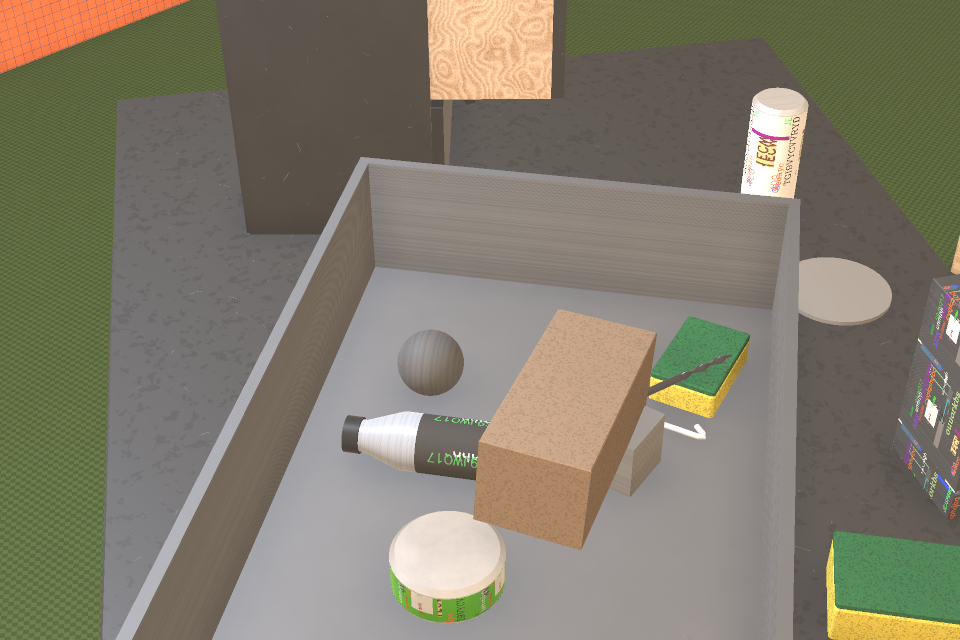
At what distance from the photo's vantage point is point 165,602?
868 mm

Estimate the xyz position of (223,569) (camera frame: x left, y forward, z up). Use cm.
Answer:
(18.4, 97.4, -17.9)

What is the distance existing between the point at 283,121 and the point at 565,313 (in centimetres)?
38.7

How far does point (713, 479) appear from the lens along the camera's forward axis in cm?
108.9

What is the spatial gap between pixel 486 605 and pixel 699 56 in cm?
91.7

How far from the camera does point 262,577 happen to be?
1012 millimetres

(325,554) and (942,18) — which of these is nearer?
(325,554)

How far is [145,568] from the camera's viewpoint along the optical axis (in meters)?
1.02

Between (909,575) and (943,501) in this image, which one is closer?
(909,575)

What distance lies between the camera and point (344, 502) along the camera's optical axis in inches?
42.21

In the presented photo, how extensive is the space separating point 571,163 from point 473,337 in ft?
1.06

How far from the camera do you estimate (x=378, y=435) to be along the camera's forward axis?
1.08 meters

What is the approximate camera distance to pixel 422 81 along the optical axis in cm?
126.7

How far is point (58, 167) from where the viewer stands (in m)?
3.24

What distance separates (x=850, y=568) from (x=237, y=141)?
0.70 metres

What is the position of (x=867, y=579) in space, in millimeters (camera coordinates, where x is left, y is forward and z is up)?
(-273, 958, -183)

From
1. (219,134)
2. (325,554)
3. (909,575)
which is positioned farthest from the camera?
(219,134)
